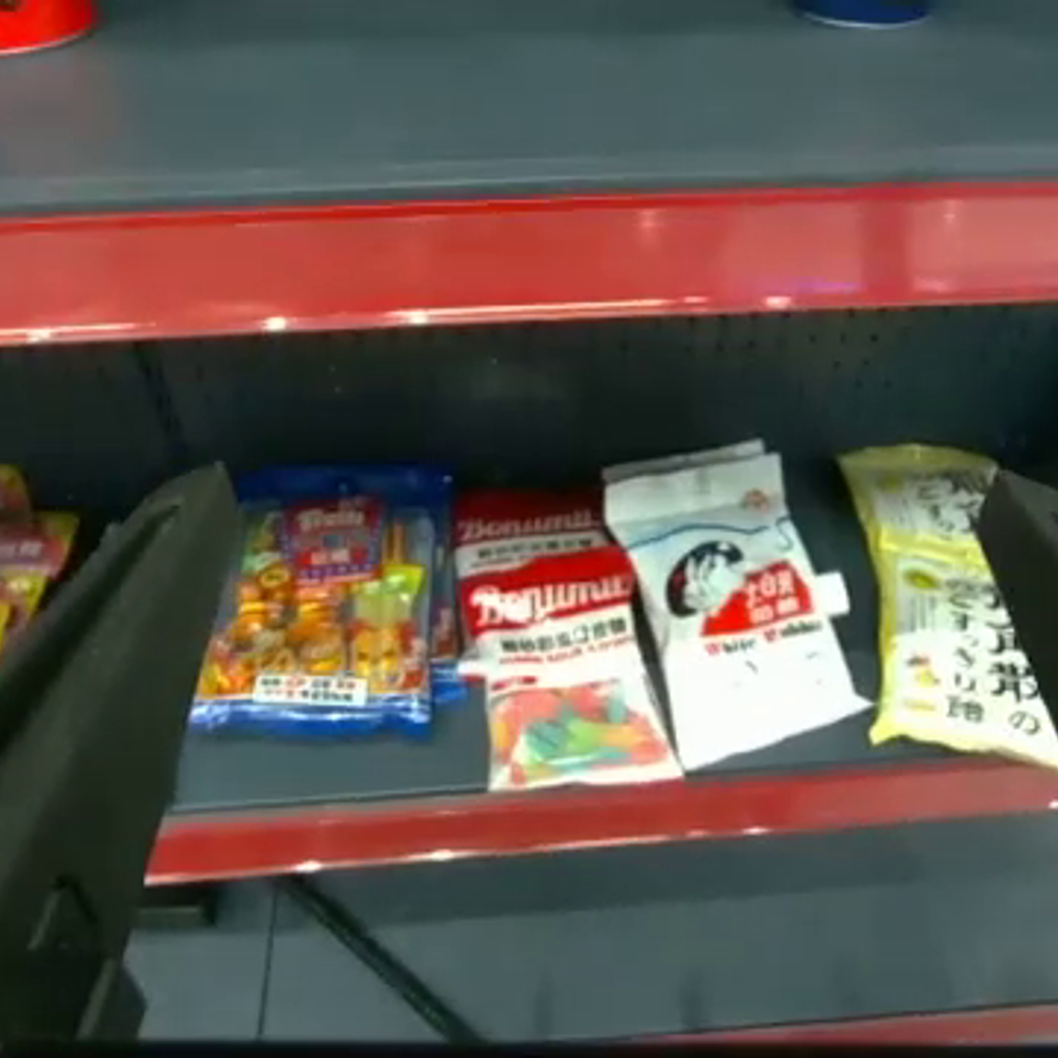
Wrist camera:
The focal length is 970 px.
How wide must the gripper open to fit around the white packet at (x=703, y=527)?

approx. 123 millimeters

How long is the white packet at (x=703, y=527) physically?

approx. 213 millimeters

